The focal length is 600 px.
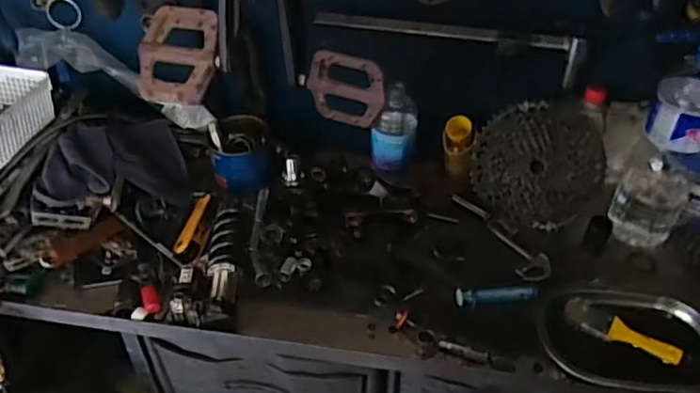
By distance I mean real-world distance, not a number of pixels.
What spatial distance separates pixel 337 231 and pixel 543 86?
1.241 feet

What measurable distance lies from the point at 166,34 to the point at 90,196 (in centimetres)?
29.8

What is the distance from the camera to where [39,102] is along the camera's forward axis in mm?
965

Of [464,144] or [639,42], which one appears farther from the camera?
[464,144]

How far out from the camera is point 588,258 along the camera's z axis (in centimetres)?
90.8

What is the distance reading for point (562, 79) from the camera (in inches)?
35.78

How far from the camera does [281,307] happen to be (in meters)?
0.815

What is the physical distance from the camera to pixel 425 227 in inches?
36.39

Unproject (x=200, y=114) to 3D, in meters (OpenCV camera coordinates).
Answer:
(-0.257, -0.142, 1.042)

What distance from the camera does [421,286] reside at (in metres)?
0.830

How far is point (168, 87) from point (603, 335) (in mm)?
613

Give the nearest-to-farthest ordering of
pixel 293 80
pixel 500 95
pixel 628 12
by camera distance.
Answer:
pixel 293 80, pixel 628 12, pixel 500 95

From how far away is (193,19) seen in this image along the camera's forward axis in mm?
690

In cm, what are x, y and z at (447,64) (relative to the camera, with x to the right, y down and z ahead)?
(14.8, -20.1, 92.0)

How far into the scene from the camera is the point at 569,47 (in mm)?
877

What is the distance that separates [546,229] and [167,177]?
596mm

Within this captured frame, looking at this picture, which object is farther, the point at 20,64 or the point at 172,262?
the point at 20,64

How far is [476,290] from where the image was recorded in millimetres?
813

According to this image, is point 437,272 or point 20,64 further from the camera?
point 20,64

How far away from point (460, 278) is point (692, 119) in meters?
0.358

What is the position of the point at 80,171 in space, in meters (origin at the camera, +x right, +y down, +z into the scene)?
(-0.395, -0.036, 0.885)

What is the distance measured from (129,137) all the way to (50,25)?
0.804ft

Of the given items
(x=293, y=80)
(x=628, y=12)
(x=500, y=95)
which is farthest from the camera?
(x=500, y=95)
